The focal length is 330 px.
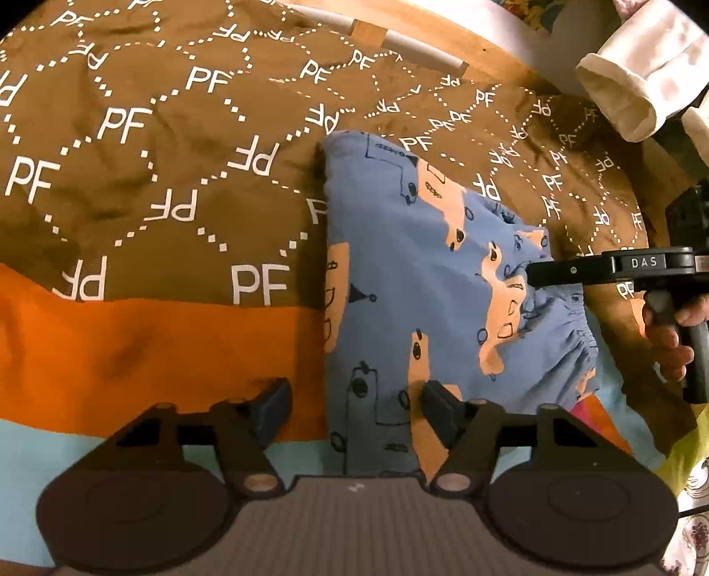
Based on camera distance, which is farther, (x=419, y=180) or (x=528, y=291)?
(x=528, y=291)

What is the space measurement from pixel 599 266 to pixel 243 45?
0.355 meters

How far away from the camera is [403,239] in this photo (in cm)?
17.4

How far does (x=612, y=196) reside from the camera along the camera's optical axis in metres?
0.345

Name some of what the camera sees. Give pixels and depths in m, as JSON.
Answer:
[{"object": "brown bedspread", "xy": [155, 177], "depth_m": 0.170}]

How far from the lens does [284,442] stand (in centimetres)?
14.7

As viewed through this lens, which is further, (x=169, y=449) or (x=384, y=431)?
(x=384, y=431)

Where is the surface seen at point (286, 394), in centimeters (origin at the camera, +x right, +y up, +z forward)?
(-2.9, -3.6, 13.1)

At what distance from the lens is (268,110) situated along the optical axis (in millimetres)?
207

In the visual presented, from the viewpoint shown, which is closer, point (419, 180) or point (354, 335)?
point (354, 335)

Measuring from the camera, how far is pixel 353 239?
16.7 cm

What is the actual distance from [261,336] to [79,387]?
9.9cm

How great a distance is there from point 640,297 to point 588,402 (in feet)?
0.671

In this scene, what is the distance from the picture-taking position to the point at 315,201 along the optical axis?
210 millimetres

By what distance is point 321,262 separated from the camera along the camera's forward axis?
191 mm

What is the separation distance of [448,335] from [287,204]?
0.418 feet

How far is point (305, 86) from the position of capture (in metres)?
0.271

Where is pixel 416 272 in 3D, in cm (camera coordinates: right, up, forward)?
(3.1, 1.9, 17.4)
